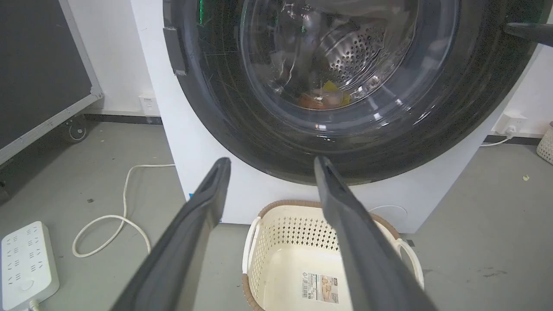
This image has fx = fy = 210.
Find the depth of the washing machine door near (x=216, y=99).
Roughly 33.1 cm.
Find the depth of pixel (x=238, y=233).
Roughly 58.2 cm.
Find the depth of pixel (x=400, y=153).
Roughly 36.8 cm.
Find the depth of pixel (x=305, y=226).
Roughly 51.7 cm.
